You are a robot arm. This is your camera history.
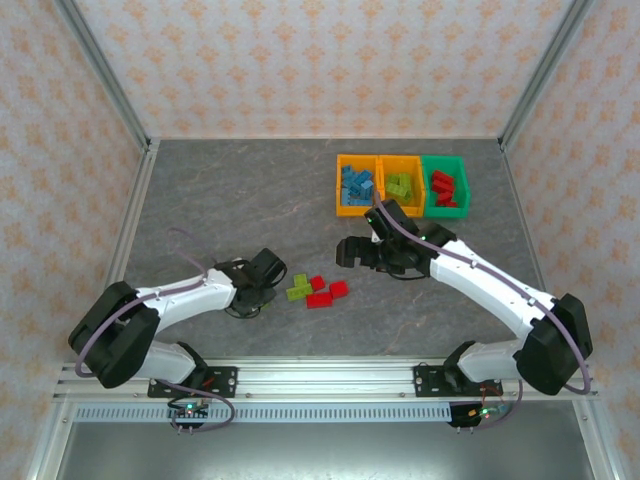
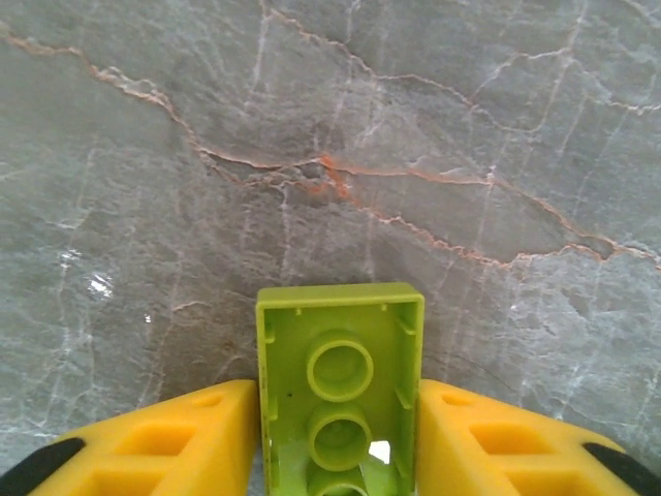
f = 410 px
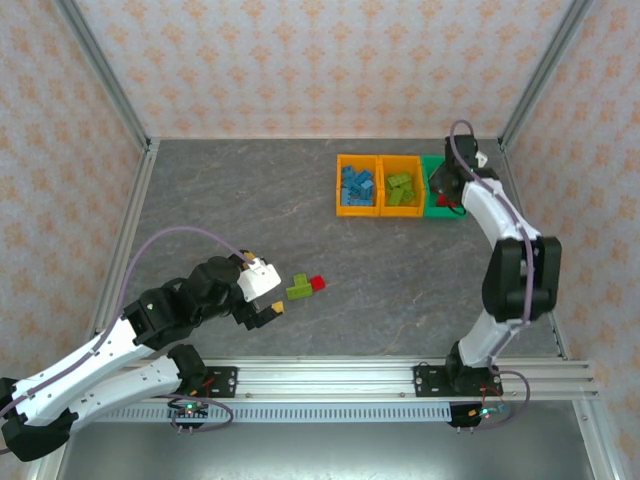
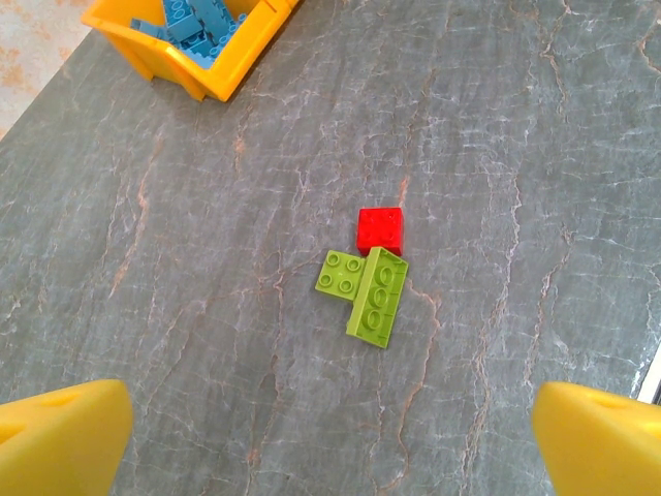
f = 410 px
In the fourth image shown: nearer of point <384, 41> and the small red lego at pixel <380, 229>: the small red lego at pixel <380, 229>
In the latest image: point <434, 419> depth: 10 inches
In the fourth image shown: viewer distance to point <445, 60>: 14 inches
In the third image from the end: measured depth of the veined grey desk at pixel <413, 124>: 3 inches
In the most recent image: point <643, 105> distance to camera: 12 inches
